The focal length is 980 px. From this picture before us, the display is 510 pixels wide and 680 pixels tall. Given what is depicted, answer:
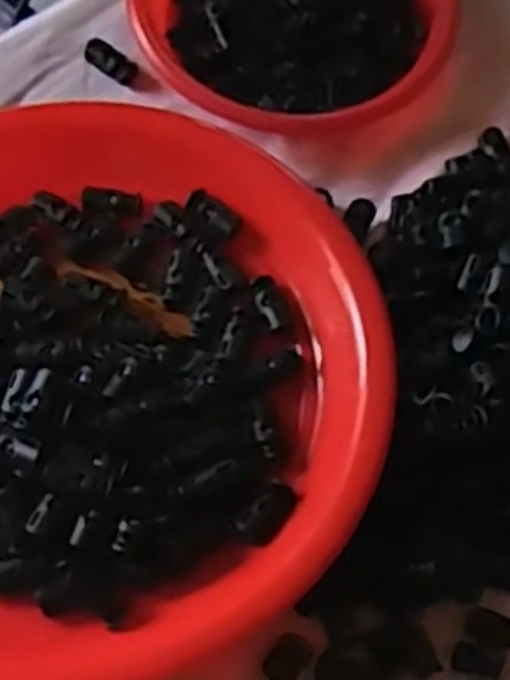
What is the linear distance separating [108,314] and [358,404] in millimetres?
114

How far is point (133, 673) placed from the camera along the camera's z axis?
0.361 metres

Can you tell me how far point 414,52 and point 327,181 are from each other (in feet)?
0.266

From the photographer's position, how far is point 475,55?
0.518 m

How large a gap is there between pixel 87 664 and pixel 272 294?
6.87 inches

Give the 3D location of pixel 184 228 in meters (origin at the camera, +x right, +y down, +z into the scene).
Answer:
(-0.032, -0.049, 0.449)

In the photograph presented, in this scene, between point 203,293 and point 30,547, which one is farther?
point 203,293

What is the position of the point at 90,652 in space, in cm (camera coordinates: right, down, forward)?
(-6.2, 11.8, 36.3)

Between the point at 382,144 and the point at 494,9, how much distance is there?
10.3cm

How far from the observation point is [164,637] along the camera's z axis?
364mm

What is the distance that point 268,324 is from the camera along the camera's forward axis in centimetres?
43.0

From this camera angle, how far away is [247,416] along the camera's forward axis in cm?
40.7

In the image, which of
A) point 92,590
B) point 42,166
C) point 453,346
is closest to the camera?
point 92,590

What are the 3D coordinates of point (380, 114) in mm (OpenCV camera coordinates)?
(63, -112, 504)

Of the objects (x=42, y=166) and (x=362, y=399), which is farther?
(x=42, y=166)

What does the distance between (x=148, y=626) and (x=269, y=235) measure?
0.583ft

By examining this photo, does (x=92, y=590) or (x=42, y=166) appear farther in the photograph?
(x=42, y=166)

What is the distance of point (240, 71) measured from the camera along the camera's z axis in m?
0.501

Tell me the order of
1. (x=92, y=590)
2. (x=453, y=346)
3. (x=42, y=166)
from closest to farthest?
(x=92, y=590) → (x=453, y=346) → (x=42, y=166)

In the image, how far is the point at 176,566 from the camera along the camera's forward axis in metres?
0.378

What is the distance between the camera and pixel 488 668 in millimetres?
381

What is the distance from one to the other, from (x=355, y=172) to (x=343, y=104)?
3.5 cm

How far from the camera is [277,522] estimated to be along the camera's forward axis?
387 mm
